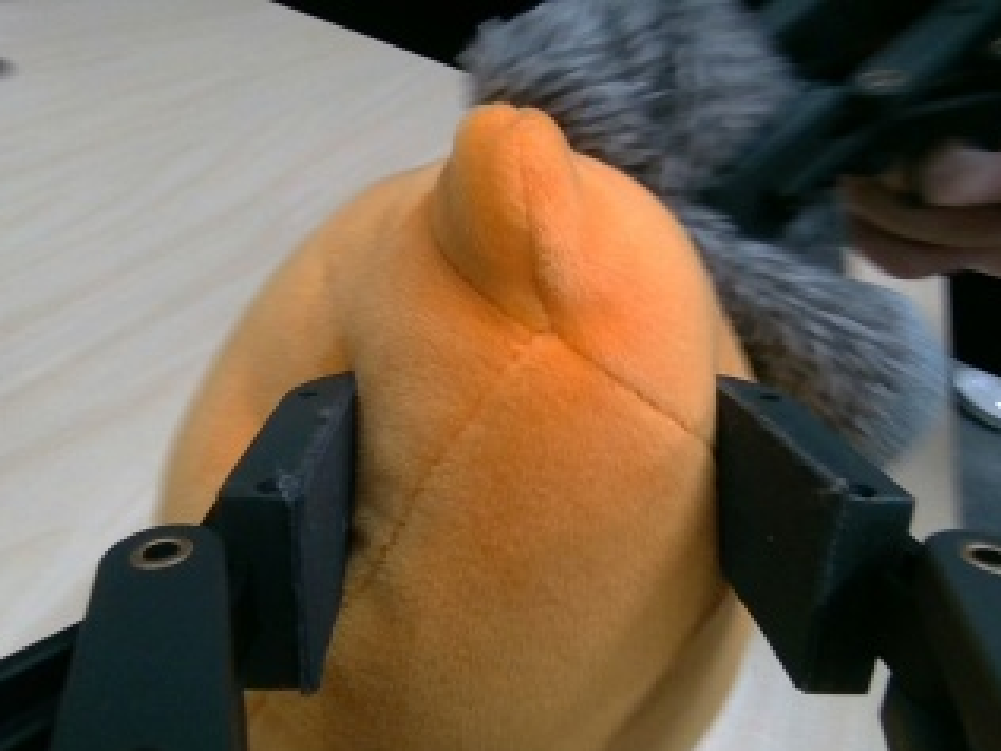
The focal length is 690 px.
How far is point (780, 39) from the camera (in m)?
0.157
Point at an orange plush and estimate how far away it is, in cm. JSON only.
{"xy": [498, 286], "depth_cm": 8.5}
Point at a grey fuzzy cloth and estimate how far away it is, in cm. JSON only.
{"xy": [657, 74], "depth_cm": 12.4}
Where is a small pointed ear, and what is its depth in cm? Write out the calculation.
Position in the image: (508, 188)
Endpoints: (481, 293), (534, 113)
Size in the image = √((534 − 481)² + (293 − 113)²) = 188 px
Real size ≈ 2.4 cm
Depth = focal length × real size / size in the image = 690 × 2.4 / 188 = 8.8 cm
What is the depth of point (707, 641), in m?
0.089
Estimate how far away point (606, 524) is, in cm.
8.2
